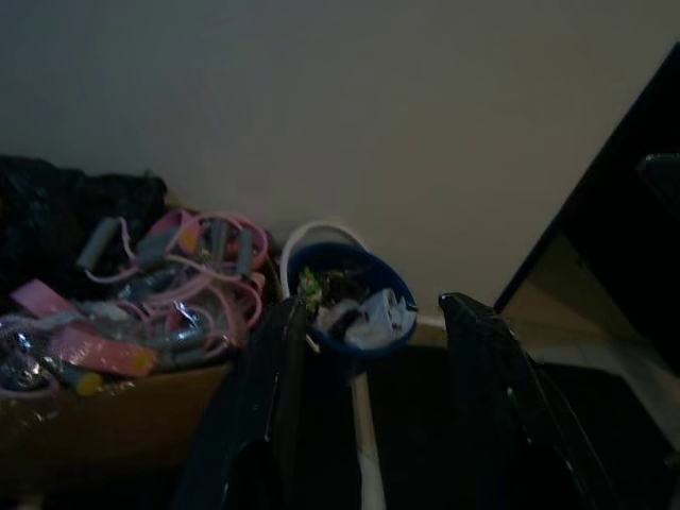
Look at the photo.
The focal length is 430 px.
**Estimate the distance from the camera to the blue rubbish bin.**
904 millimetres.

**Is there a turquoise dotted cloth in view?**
No.

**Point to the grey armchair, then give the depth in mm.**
No grey armchair visible.

